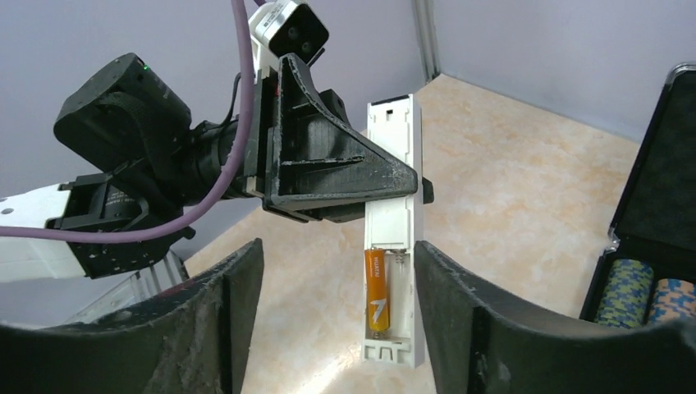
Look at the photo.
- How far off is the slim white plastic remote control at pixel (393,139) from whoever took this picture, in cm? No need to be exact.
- It's about 21 centimetres away.
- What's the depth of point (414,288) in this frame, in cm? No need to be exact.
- 18 centimetres from the camera.
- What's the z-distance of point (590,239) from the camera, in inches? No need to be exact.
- Somewhere near 19 inches.
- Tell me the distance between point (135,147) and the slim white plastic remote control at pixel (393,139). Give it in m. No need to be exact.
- ~0.17 metres
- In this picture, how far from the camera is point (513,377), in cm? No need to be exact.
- I'd estimate 6 centimetres.
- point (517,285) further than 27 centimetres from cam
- yes
